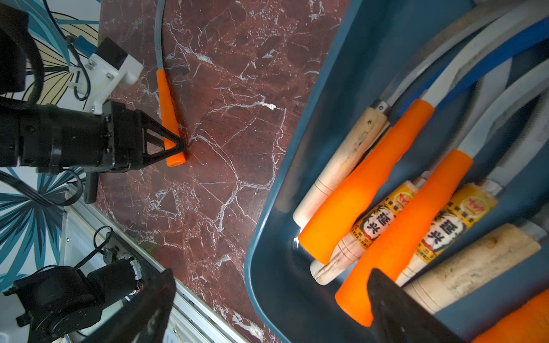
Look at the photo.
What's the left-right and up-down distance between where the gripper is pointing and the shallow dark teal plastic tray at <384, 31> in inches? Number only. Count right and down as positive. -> [+3.9, -4.4]
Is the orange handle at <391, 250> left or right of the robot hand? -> right
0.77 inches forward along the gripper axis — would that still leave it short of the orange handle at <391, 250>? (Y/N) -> Y.
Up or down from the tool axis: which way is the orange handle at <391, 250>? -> down
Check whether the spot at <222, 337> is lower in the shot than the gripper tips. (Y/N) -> Y.
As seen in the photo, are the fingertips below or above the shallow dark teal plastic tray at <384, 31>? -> Below.
